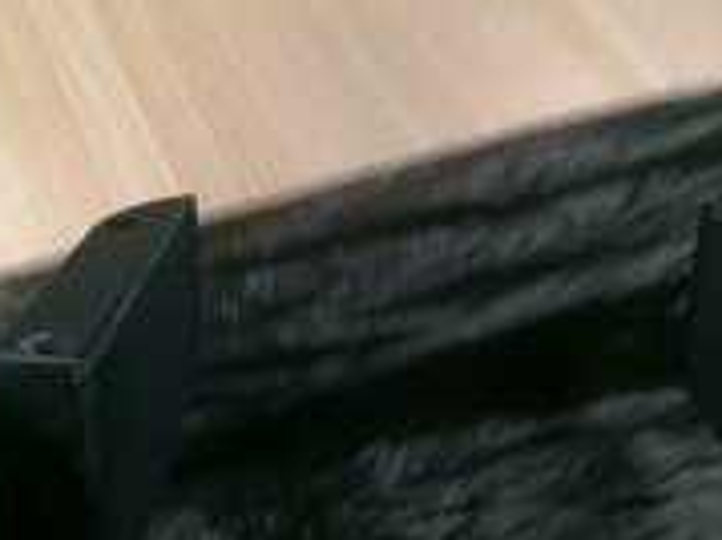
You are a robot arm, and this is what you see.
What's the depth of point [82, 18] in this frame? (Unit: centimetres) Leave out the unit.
16.9
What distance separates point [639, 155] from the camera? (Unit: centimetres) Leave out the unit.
15.4
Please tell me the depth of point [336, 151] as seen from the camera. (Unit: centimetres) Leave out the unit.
15.5
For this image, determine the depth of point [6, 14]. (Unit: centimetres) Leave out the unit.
17.0
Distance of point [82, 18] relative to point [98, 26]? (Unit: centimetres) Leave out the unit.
0.4
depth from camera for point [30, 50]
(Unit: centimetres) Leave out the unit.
16.6
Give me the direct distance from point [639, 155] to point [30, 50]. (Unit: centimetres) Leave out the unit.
11.6
